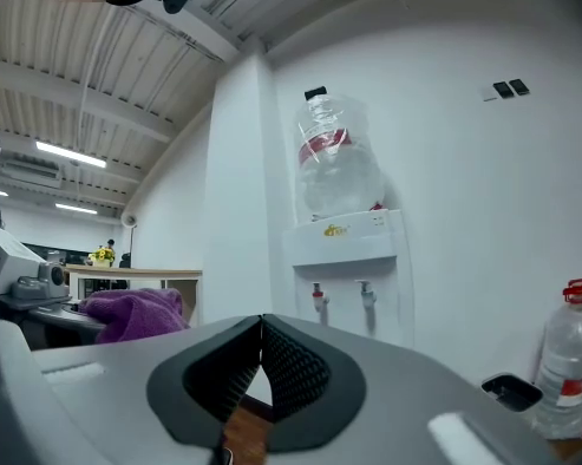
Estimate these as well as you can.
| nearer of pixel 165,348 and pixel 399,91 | pixel 165,348 |
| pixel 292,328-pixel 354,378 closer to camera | pixel 354,378 |
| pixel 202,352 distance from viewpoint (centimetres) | 5 |
